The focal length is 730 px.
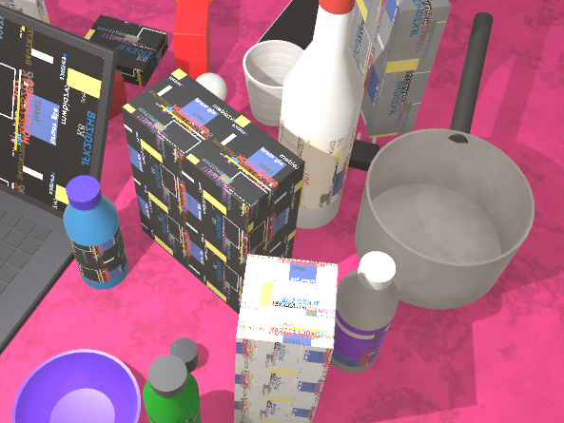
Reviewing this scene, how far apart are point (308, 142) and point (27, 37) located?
0.955 feet

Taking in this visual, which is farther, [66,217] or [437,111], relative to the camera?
[437,111]

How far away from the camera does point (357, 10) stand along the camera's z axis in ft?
2.87

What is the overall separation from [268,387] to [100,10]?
623 millimetres

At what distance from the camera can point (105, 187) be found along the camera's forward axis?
2.735 ft

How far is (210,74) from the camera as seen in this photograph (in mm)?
887

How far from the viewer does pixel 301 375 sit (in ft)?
1.90

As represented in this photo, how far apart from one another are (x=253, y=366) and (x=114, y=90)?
428 mm

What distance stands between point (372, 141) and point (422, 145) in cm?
9.4

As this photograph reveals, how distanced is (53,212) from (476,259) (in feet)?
1.52

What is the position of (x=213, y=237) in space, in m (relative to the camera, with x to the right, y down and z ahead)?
(-0.063, 0.024, 0.674)

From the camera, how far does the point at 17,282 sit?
74.5 centimetres

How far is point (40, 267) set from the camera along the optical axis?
29.79 inches

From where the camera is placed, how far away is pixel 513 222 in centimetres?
78.5

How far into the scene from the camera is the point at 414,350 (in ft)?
2.44

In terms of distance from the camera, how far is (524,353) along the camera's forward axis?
75.0 centimetres

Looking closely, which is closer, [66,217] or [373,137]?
[66,217]

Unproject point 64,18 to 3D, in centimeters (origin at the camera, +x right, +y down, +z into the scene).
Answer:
(-29.4, -26.0, 98.7)

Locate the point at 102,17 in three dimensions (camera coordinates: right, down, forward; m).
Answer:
(-0.234, -0.252, 0.952)

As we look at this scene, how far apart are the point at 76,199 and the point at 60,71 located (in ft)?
0.47
